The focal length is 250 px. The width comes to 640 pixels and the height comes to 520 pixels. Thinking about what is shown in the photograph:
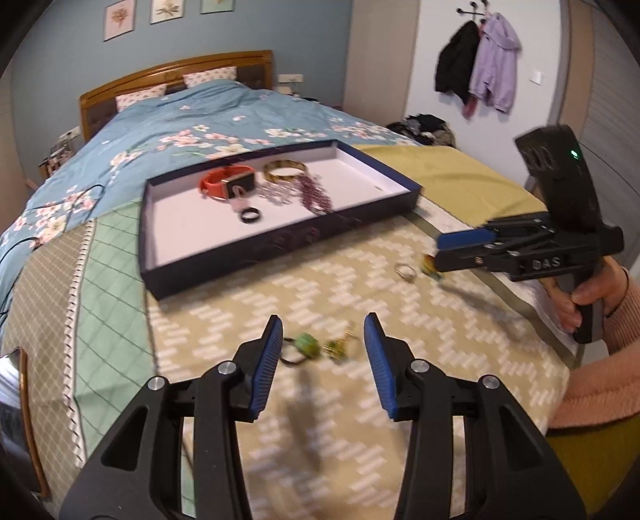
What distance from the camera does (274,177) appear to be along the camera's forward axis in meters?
0.299

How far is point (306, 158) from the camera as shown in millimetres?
361

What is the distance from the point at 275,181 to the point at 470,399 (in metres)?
0.301

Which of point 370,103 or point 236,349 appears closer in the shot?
point 236,349

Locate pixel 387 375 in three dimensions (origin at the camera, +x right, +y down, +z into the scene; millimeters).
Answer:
(22, 40, 75)

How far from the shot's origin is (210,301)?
169 millimetres

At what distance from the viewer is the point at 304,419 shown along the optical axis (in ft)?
0.379

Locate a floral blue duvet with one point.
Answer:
[192,116]

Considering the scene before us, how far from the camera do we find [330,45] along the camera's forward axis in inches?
72.61

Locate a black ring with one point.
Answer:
(250, 215)

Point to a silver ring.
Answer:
(406,271)

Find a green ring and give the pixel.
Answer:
(305, 345)

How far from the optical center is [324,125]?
92.7cm

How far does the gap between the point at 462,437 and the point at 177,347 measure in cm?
19.4

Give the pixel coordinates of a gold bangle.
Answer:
(285,170)

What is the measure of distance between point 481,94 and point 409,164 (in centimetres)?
136.2

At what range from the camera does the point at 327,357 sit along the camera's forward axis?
0.481ft

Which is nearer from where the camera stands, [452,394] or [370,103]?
[452,394]

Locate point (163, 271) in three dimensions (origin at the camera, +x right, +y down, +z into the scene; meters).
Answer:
(-0.114, 0.010, 0.150)

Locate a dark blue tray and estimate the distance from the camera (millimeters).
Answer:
[279,239], 196 millimeters

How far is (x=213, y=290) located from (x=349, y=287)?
10.7cm

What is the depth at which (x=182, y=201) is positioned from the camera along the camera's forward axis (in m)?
0.264

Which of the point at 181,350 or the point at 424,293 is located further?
the point at 424,293
